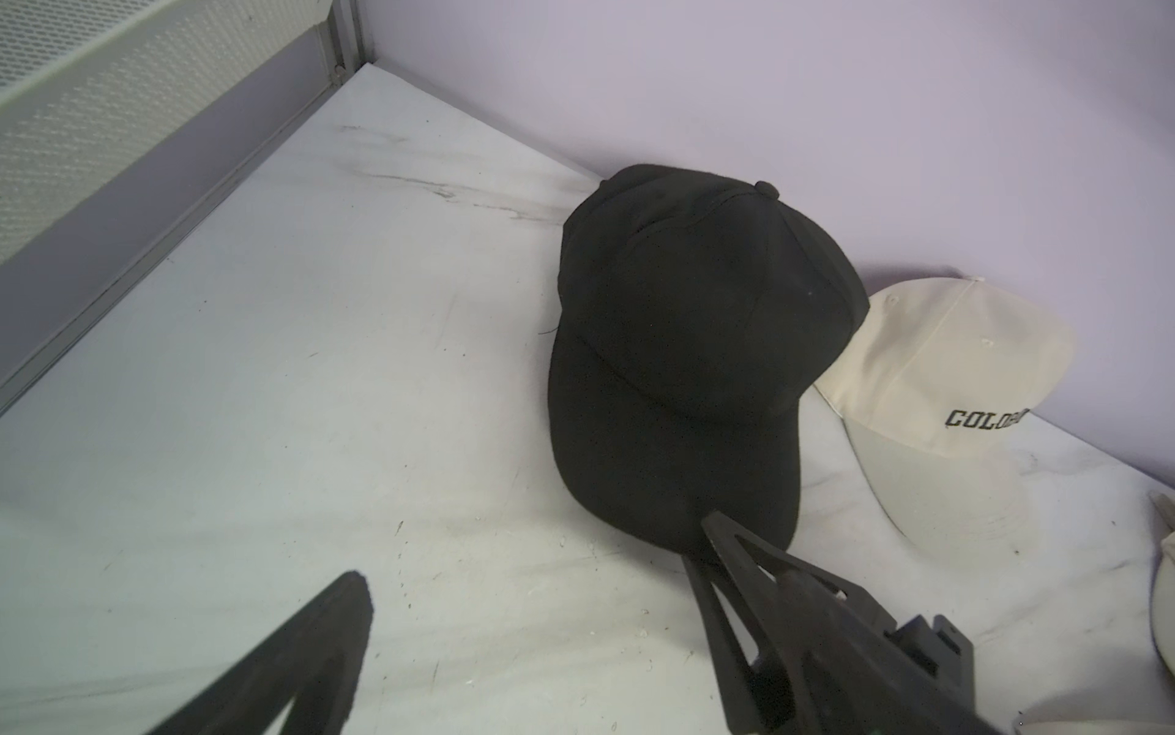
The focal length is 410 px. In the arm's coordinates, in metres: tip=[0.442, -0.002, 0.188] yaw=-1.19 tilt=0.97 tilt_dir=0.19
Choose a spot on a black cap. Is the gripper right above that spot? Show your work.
Black cap: pixel (712, 294)
Spot straight below the gripper: (499, 592)
Offset right in the picture: about 0.092 m
Offset up in the picture: about 0.136 m
Picture right, in the arm's axes = (cos(yaw), sin(yaw)) = (cos(-1.19), sin(-1.19)) = (0.372, -0.928)
Picture up, in the arm's axes = (-sin(yaw), cos(yaw)) = (0.928, 0.372)
Move = offset right * picture right + offset up * picture up = 0.092 * (0.372, -0.928) + 0.136 * (0.928, 0.372) = (0.160, -0.035) m
Goal = tip + move = (0.442, -0.002) + (0.160, -0.035) = (0.602, -0.037) m
Length of the move = sqrt(0.160^2 + (-0.035)^2) = 0.164 m
Lined up (within 0.02 m)? 0.164 >= 0.02, so no
